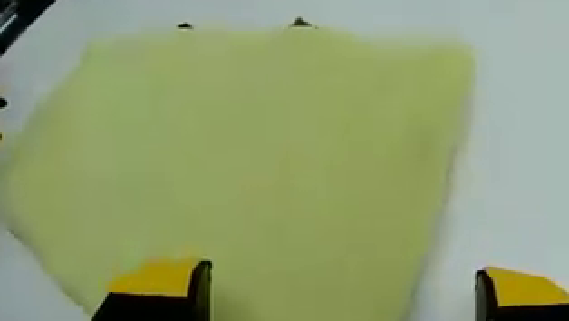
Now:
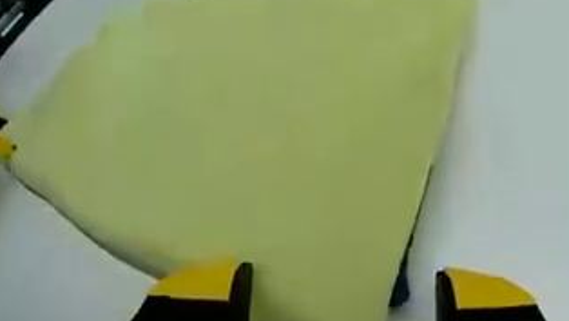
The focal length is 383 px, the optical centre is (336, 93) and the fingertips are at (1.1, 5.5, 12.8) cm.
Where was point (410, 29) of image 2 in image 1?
[402, 96]
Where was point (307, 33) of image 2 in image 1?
[293, 92]
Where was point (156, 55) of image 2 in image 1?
[137, 99]
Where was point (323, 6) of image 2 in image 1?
[313, 58]
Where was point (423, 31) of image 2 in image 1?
[418, 93]
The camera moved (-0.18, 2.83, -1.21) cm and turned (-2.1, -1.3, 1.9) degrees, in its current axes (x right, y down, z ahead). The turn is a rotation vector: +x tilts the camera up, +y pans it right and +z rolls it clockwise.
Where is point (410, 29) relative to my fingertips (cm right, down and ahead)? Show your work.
In image 1: (402, 96)
Lens distortion: small
Without the rotation = (402, 96) rotated by (2.1, 1.3, -1.9) degrees = (411, 80)
Disparity in y = 80 - 29 = 51 px
Pixels from centre = 80 - 93 = -13 px
Depth = (focal length * move down - pixels from centre * move ahead) / disparity = (383 * 2.83 - (-13) * (-1.21)) / 51 = (1083.89 - 15.73) / 51 = 1068.16 / 51 = 20.9 cm
Right of the camera = (x - centre x) * depth / focal length = (410 - 336) * 20.9 / 383 = 4.0 cm
Down from the camera = (y - centre y) * depth / focal length = (29 - 93) * 20.9 / 383 = -3.5 cm
Offset = (right, down, depth) - fingertips = (4.0, -3.5, 20.9) - (1.1, 5.5, 12.8) = (2.9, -9.0, 8.1) cm
If I closed now, would that point be between the fingertips? no
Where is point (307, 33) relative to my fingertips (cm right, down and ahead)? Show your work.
In image 1: (293, 92)
Lens distortion: small
Without the rotation = (293, 92) rotated by (2.1, 1.3, -1.9) degrees = (302, 79)
Disparity in y = 79 - 33 = 46 px
Pixels from centre = 79 - 93 = -14 px
Depth = (focal length * move down - pixels from centre * move ahead) / disparity = (383 * 2.83 - (-14) * (-1.21)) / 46 = (1083.89 - 16.94) / 46 = 1066.95 / 46 = 23.2 cm
Right of the camera = (x - centre x) * depth / focal length = (307 - 336) * 23.2 / 383 = -1.8 cm
Down from the camera = (y - centre y) * depth / focal length = (33 - 93) * 23.2 / 383 = -3.6 cm
Offset = (right, down, depth) - fingertips = (-1.8, -3.6, 23.2) - (1.1, 5.5, 12.8) = (-2.9, -9.1, 10.4) cm
If I closed now, would that point be between the fingertips? no
